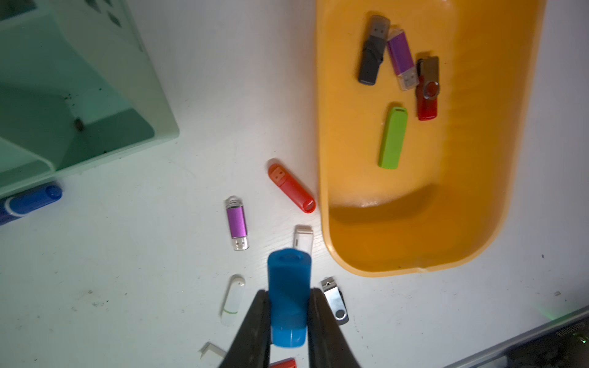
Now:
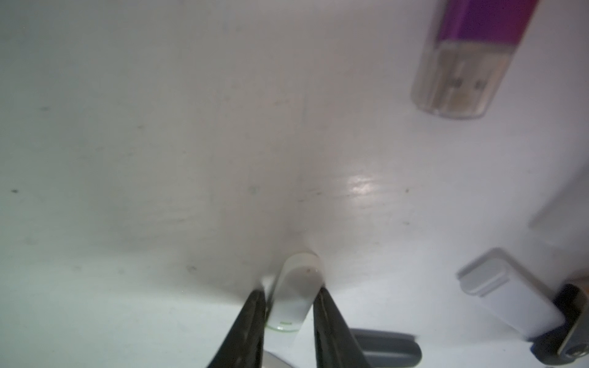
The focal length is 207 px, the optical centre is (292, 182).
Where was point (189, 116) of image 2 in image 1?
[178, 262]
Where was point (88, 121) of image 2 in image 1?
[152, 268]
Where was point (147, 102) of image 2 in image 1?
[167, 261]
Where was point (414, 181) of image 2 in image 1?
[245, 264]
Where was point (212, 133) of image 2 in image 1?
[185, 264]
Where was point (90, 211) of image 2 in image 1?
[149, 294]
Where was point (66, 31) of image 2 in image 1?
[150, 251]
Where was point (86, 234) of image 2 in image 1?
[147, 303]
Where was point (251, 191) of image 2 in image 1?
[198, 277]
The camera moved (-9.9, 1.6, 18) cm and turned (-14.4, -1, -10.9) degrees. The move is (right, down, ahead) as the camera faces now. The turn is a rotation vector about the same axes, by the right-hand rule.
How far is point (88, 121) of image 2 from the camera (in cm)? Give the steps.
In image 1: (152, 268)
Lens distortion: small
Without the rotation = (152, 268) rotated by (14.4, 1, 10.9) degrees = (156, 186)
Parallax in x = 156 - 88 = 68 px
Pixels from centre = 156 - 292 = -136 px
Depth = (focal length * move right - pixels from centre * move ahead) / parallax = (207 * (-9.9) - (-136) * 18) / 68 = (-2049.3 - (-2448)) / 68 = 398.7 / 68 = 5.9 cm
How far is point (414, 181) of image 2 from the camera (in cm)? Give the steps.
In image 1: (245, 264)
Lens distortion: small
Without the rotation = (245, 264) rotated by (14.4, 1, 10.9) degrees = (242, 199)
Parallax in x = 242 - 414 = -172 px
Pixels from centre = 242 - 292 = -50 px
Depth = (focal length * move right - pixels from centre * move ahead) / parallax = (207 * (-9.9) - (-50) * 18) / (-172) = (-2049.3 - (-900)) / (-172) = -1149.3 / (-172) = 6.7 cm
